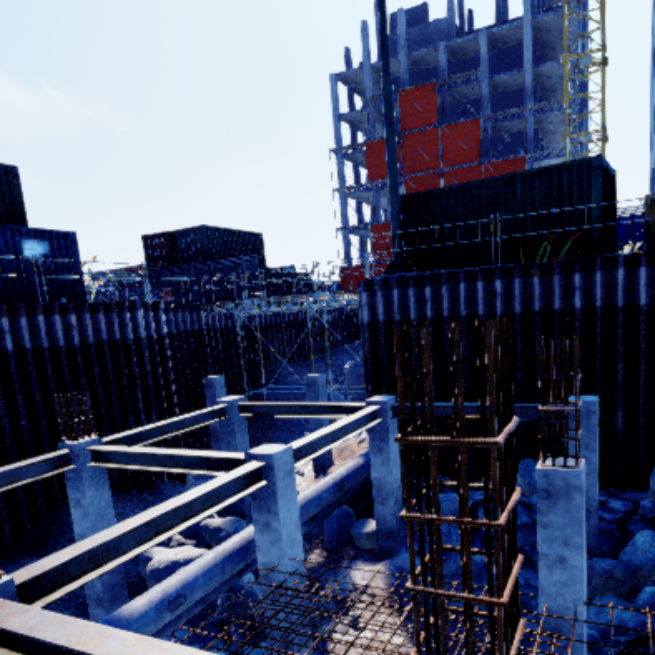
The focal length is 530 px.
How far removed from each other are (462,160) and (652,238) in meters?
39.9

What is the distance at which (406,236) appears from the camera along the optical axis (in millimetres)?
17464

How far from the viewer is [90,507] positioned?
1166 centimetres

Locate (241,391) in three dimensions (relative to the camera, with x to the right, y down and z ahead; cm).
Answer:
(-466, 374, 3002)

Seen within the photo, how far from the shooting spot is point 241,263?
33136mm

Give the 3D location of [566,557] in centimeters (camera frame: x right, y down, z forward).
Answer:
(332, 321, 676)

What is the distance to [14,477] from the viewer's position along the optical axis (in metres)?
10.7

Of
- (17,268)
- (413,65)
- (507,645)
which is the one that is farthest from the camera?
(413,65)

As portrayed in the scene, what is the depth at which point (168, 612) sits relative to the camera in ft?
30.6

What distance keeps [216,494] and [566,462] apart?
17.2 ft

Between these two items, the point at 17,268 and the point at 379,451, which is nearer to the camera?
the point at 379,451

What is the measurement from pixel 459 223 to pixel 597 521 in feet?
28.1

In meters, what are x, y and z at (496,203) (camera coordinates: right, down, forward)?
(4.93, -3.48, 15.61)

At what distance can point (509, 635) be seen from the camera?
2498 millimetres

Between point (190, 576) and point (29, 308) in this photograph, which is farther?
point (29, 308)

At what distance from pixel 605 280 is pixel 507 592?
1253 cm

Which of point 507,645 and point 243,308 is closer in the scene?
point 507,645

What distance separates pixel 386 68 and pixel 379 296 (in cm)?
645

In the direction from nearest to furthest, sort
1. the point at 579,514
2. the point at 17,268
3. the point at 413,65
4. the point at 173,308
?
1. the point at 579,514
2. the point at 17,268
3. the point at 173,308
4. the point at 413,65

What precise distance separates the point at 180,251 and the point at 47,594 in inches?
1307

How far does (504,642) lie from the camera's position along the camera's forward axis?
237 cm

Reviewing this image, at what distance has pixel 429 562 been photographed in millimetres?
2845

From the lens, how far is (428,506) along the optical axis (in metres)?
2.83
